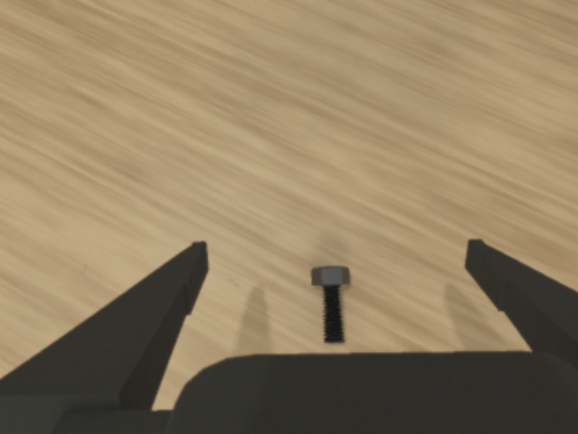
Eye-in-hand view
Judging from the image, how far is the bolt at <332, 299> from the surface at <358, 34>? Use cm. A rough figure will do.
18 cm

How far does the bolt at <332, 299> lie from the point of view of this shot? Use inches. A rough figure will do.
8 in

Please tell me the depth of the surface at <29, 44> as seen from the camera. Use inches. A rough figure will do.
10 in

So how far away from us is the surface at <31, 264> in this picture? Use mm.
230 mm

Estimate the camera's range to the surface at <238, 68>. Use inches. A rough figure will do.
10 in

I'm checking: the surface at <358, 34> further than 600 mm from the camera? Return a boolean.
False

